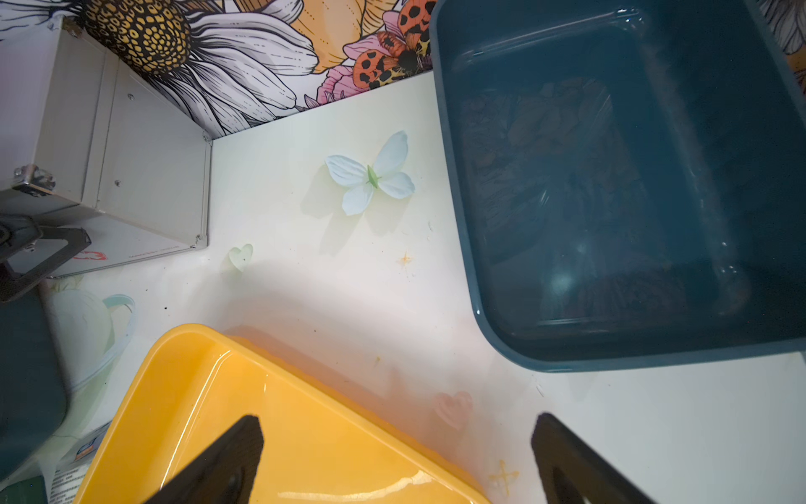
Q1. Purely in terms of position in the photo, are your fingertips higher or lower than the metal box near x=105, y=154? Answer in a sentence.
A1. In the photo, the fingertips appear lower than the metal box near x=105, y=154.

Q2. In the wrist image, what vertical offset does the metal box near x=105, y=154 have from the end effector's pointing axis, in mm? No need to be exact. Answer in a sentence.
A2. According to the wrist camera, the metal box sits relative to the claw's center line at 56 millimetres up.

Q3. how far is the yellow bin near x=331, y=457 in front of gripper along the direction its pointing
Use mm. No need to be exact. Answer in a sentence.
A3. In the pointing direction, the distance still to close between the jaws and the yellow bin is 107 millimetres.

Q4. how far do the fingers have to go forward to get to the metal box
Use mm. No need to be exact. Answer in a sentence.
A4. The remaining forward travel before the fingers are even with the metal box is 205 millimetres.

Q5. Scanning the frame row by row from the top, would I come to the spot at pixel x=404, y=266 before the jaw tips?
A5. Yes.

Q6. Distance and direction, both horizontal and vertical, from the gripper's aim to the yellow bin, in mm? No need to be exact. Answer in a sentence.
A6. For a straight-on approach to the yellow bin, shift the end effector 65 millimetres to the left and 198 millimetres down.

